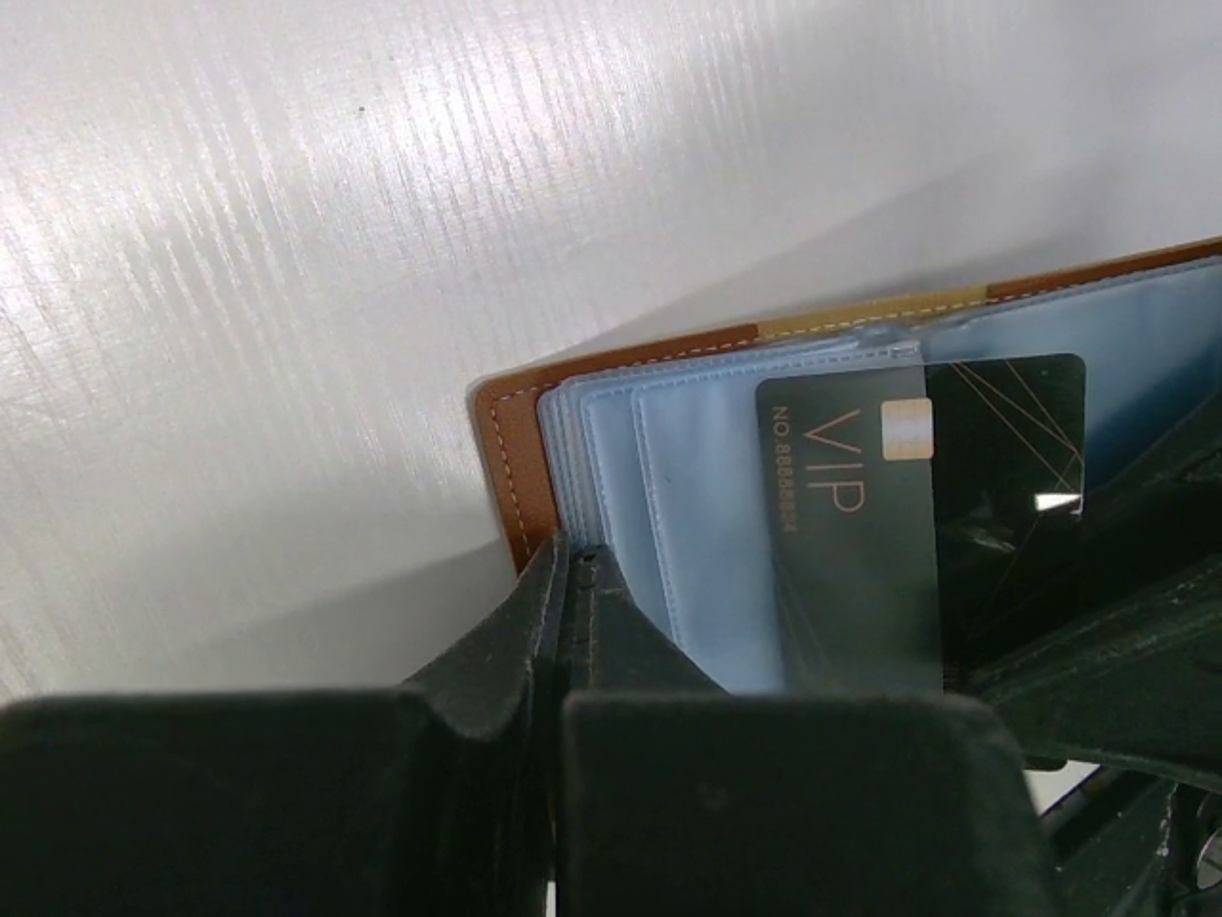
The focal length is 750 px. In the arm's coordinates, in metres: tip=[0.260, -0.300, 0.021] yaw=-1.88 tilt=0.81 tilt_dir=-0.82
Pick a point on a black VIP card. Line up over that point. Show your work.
Black VIP card: at (923, 486)
Going straight down, the gripper lands at: (568, 551)
Offset right in the image ~ 0.048 m
Offset up in the image ~ 0.018 m
Image right, in the arm's axes = (cos(yaw), sin(yaw)) = (cos(-1.88), sin(-1.88)) = (-0.304, -0.953)
Image up, in the arm's axes = (-sin(yaw), cos(yaw)) = (0.953, -0.304)
Move = offset right * image right + offset up * image up = 0.048 * (-0.304, -0.953) + 0.018 * (0.953, -0.304) = (0.003, -0.051) m
Goal = tip + move = (0.260, -0.300) + (0.003, -0.051) = (0.263, -0.351) m
Length of the move = sqrt(0.003**2 + (-0.051)**2) = 0.051 m
Already lined up (within 0.02 m)? 0.051 >= 0.02, so no
